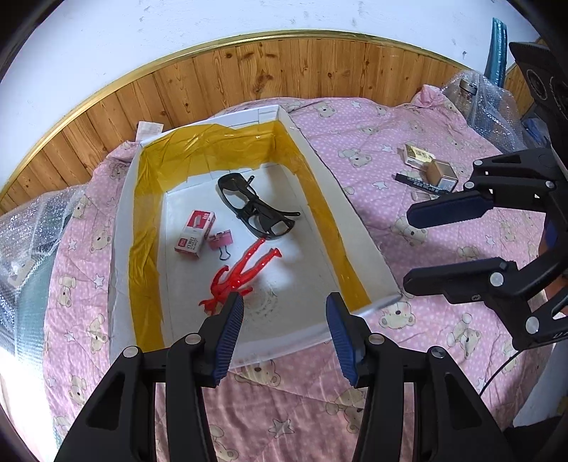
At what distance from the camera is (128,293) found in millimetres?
169

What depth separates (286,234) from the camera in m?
0.30

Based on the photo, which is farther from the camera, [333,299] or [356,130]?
[356,130]

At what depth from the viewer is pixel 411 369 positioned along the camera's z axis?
0.200ft

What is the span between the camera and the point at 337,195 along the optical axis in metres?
0.19

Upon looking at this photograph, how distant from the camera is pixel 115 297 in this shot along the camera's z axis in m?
0.14

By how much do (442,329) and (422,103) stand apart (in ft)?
2.25

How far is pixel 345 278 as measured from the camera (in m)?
0.22

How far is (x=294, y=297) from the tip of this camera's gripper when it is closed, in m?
0.13

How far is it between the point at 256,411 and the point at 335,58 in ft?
2.22

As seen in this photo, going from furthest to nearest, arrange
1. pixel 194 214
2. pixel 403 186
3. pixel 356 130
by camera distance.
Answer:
pixel 356 130 > pixel 403 186 > pixel 194 214

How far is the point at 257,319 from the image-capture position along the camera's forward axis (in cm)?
24.3

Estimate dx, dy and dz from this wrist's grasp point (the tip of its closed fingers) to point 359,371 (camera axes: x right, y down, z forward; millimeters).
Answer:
(27, 12, -66)

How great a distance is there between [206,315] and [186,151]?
0.24 meters

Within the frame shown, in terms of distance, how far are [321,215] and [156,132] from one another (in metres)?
0.40

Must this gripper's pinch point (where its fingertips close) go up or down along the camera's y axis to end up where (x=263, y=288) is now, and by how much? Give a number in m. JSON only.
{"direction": "down", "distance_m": 0.023}

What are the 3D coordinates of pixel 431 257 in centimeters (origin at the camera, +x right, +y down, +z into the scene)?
(21.9, 2.5, 27.0)

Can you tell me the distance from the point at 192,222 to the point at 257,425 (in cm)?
28.1

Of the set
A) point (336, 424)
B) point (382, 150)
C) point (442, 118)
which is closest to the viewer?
point (336, 424)

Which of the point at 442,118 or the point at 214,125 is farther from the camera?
the point at 442,118

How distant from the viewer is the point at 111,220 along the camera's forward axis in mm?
324

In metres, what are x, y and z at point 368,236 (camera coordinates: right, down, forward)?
(0.064, -0.004, 0.156)

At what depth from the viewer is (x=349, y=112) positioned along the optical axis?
451 mm

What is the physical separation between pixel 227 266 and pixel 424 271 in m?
0.23

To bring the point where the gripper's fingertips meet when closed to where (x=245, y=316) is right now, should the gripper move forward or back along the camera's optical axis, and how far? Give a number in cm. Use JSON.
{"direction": "forward", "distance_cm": 11.5}

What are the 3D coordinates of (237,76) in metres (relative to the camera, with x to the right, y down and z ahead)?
(-0.102, -0.359, 0.370)

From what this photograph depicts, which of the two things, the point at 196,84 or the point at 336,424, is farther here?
the point at 196,84
